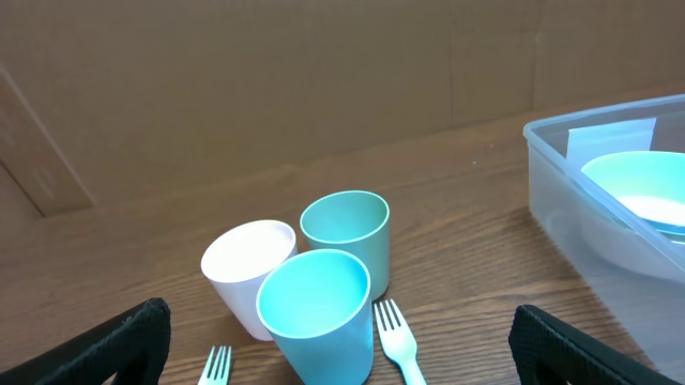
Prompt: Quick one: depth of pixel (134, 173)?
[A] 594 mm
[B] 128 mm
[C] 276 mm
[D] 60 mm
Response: [A] 594 mm

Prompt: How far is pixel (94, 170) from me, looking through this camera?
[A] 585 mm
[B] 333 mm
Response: [A] 585 mm

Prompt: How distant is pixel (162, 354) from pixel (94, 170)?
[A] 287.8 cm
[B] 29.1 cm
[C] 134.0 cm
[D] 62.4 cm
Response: [D] 62.4 cm

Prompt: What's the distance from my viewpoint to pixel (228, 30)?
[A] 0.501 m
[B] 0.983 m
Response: [A] 0.501 m

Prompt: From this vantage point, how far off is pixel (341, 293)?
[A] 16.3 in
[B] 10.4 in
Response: [B] 10.4 in

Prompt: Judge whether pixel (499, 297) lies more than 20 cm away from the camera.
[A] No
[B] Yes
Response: [B] Yes

